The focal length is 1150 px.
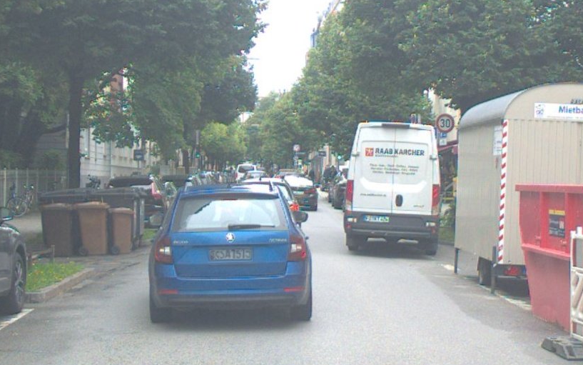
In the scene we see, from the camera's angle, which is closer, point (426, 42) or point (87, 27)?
point (87, 27)

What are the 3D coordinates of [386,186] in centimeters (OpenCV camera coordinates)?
(195, 8, 2380)

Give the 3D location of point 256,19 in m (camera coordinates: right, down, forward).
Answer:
(-0.86, -3.80, 28.21)

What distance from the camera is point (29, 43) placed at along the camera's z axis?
83.4 ft

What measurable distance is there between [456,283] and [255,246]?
692 centimetres

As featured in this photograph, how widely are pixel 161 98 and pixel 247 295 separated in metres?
33.9

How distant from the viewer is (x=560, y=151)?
16.3 metres

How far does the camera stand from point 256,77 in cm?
6868

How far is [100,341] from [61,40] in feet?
51.8

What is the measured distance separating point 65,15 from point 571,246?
603 inches

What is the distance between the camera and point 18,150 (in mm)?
46686

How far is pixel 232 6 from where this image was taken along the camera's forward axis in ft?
89.6

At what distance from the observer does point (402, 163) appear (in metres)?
23.8

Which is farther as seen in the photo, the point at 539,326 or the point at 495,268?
the point at 495,268

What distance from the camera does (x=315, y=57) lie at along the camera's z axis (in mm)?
68112

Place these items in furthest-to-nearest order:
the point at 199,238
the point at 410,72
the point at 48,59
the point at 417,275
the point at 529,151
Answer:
the point at 410,72 → the point at 48,59 → the point at 417,275 → the point at 529,151 → the point at 199,238

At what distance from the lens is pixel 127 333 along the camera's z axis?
11622mm

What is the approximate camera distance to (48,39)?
25.7 m

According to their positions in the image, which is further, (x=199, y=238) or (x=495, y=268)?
(x=495, y=268)

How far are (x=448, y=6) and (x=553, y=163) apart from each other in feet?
41.3

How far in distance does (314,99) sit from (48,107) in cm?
2339

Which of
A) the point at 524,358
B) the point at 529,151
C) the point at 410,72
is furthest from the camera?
the point at 410,72

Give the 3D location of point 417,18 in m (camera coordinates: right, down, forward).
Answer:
(3.11, -3.88, 28.63)
